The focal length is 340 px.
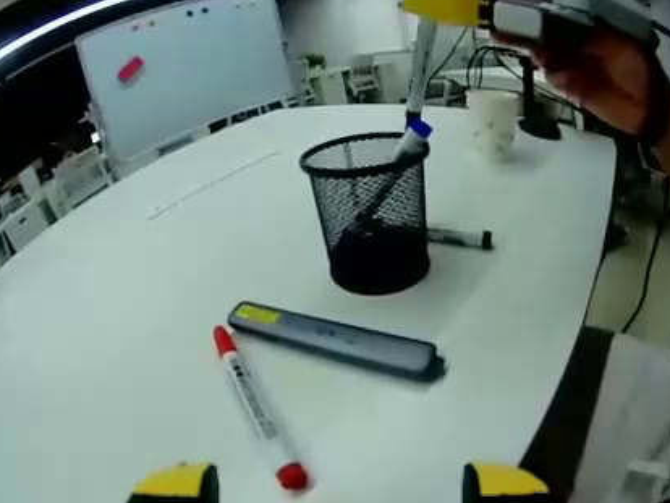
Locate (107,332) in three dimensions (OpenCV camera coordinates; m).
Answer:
(-0.226, 0.071, 0.276)

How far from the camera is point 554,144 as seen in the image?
0.495 m

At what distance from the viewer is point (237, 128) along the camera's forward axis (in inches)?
43.81

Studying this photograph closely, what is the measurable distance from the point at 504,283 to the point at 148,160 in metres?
1.350

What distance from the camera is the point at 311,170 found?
20.7 cm

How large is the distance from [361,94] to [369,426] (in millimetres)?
4694

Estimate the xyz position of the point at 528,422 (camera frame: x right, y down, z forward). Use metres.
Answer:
(0.101, 0.085, 0.138)

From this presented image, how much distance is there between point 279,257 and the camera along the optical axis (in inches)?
12.45

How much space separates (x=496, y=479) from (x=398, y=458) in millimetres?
72

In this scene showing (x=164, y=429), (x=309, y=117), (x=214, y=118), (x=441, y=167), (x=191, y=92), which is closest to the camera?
(x=164, y=429)

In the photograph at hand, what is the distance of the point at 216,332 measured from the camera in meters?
0.226

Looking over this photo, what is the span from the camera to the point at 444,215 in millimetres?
328

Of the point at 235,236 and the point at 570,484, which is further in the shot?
the point at 235,236

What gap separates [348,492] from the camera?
0.427ft

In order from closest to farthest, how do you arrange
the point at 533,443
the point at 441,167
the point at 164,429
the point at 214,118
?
the point at 533,443
the point at 164,429
the point at 441,167
the point at 214,118

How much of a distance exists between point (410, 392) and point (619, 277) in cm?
157.7

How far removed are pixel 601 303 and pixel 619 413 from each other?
115.7 centimetres

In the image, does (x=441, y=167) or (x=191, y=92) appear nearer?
(x=441, y=167)

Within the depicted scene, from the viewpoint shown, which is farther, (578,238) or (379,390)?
(578,238)

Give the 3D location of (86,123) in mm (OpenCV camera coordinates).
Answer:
(-3874, -2202, 4062)

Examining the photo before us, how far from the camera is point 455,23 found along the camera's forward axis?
183 mm

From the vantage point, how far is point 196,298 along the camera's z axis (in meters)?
0.290

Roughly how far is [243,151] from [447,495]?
2.484 feet
